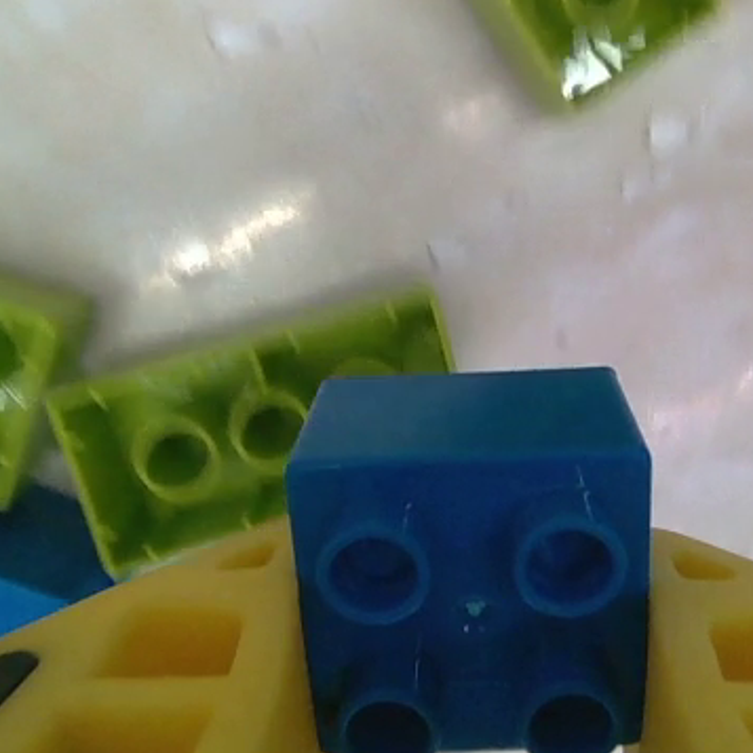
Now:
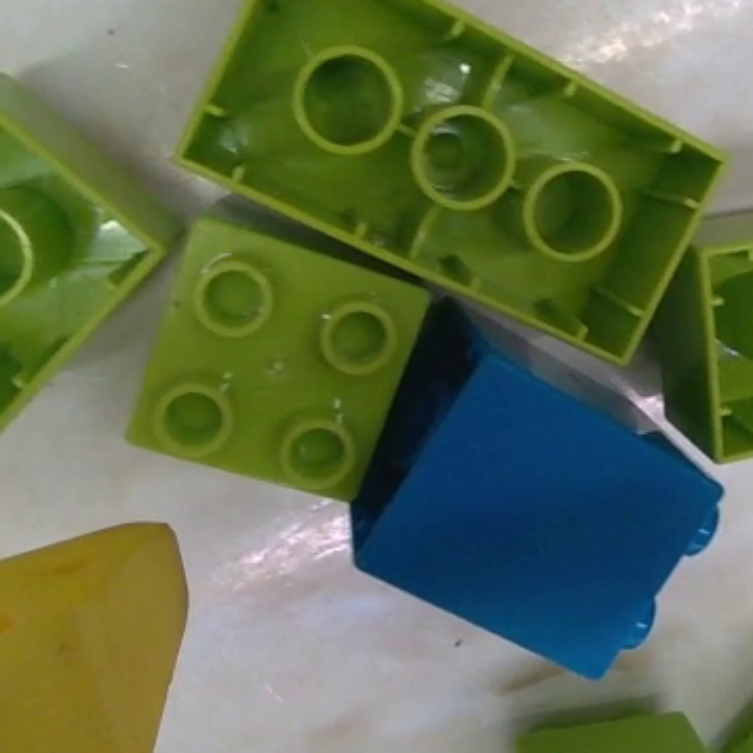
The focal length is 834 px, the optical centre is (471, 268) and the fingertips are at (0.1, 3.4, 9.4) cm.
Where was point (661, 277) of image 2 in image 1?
[17, 430]
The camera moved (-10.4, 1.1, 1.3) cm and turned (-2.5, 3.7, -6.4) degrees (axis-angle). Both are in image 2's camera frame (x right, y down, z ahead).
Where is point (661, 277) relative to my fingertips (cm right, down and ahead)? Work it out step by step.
Same point in image 1: (17, 430)
Lens distortion: small
Without the rotation = (17, 430) rotated by (2.5, -3.7, 6.4) degrees = (-66, 342)
Disparity in x = -66 - 661 = -727 px
Pixels from centre = -66 - 471 = -537 px
Depth = (focal length × move right - pixels from centre × move ahead) / disparity = (834 × (-10.4) - (-537) × 1.3) / (-727) = (-8673.6 - (-698.1)) / (-727) = -7975.5 / (-727) = 11.0 cm
Right of the camera = (x - centre x) × depth / focal length = (661 - 471) × 11.0 / 834 = 2.5 cm
Down from the camera = (y - centre y) × depth / focal length = (277 - 268) × 11.0 / 834 = 0.1 cm
From the fingertips = (right, down, depth) - fingertips = (2.5, 0.1, 11.0) - (0.1, 3.4, 9.4) = (2.4, -3.3, 1.6) cm
Between the fingers? no
